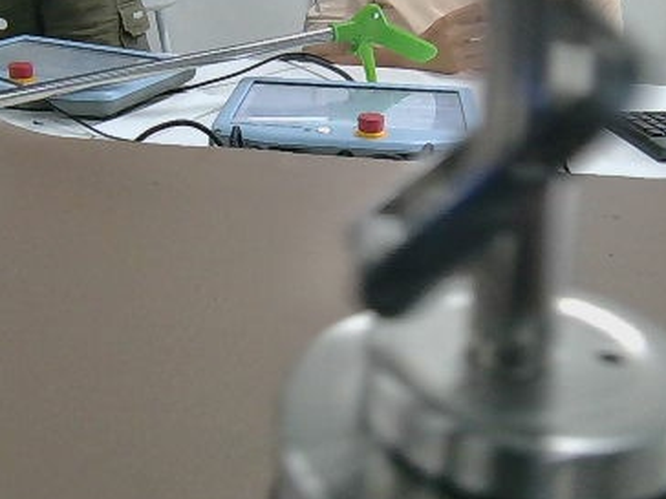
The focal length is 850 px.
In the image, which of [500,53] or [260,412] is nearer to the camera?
[500,53]

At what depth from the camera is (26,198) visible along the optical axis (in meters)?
0.54

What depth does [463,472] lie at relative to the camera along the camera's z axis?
4.71 inches

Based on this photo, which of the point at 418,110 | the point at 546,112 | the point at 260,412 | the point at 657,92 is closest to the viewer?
the point at 546,112

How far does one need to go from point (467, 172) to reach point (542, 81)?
1.7 cm

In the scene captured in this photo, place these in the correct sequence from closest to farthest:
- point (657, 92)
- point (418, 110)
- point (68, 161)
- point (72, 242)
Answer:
point (72, 242), point (68, 161), point (418, 110), point (657, 92)

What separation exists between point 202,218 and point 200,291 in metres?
0.09

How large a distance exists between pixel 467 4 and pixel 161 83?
0.54 m

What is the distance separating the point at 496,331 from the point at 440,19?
1251mm

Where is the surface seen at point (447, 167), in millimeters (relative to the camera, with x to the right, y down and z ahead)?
(18, -13, 131)

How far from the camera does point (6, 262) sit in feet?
1.50

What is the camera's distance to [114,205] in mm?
531

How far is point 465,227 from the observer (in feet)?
0.41

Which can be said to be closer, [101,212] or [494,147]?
[494,147]

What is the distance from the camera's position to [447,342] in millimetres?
135

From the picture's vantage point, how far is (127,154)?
615mm

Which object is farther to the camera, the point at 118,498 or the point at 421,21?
the point at 421,21

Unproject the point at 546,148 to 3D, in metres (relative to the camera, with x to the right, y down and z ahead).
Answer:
(0.031, -0.015, 0.121)

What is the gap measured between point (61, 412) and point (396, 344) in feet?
0.81

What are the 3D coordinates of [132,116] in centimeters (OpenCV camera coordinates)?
(-23.7, -15.8, 99.7)

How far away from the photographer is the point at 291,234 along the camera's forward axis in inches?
19.90

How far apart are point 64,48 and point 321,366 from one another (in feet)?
3.73

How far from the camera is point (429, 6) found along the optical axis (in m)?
1.34
